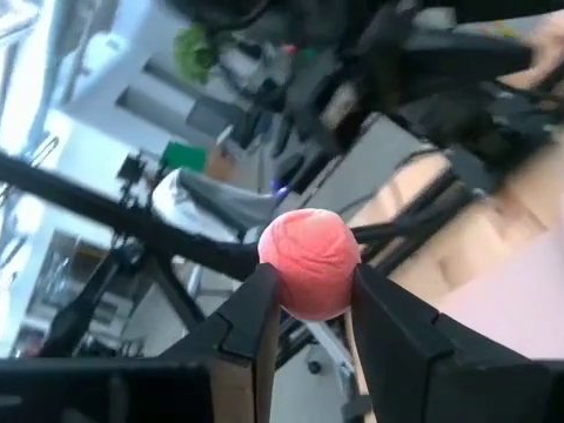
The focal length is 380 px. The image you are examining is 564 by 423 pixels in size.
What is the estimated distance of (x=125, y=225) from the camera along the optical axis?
52.7 centimetres

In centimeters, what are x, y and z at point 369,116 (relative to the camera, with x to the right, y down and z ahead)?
(5.7, -6.1, 24.8)

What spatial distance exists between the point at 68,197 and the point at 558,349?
1.907 feet

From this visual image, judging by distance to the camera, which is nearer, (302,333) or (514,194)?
(514,194)

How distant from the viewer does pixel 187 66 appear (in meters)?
1.165

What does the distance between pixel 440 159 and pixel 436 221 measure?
120 millimetres

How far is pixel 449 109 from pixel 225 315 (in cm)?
44.8

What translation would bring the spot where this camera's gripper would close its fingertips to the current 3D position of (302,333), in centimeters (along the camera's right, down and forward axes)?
(2.8, 21.3, 62.1)

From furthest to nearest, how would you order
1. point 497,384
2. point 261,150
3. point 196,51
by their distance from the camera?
point 261,150
point 196,51
point 497,384

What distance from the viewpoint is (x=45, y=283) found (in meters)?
4.435

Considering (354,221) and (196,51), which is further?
(196,51)

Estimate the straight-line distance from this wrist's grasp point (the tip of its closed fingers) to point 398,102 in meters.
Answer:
0.153

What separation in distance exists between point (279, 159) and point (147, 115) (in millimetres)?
3900

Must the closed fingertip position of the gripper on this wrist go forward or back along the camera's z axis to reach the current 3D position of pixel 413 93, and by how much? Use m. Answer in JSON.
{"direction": "forward", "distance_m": 0.108}

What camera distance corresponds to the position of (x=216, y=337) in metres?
0.065

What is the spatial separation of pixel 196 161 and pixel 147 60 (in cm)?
140.4

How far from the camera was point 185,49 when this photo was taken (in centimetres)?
114.0

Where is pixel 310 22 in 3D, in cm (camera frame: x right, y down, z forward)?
(1.8, -11.8, 24.0)

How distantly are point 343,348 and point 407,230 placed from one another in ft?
0.698

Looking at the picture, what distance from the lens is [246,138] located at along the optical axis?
380.3cm

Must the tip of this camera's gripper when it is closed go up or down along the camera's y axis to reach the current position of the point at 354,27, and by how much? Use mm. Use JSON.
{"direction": "up", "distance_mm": 126}

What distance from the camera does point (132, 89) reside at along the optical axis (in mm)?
4448

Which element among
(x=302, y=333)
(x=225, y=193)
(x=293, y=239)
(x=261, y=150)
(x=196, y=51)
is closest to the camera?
(x=293, y=239)

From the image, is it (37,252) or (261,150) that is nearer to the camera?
(261,150)

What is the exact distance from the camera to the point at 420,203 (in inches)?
23.12

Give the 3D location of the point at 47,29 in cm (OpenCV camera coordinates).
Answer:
(-252.3, -195.5, 413.4)

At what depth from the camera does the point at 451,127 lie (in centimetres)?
46.2
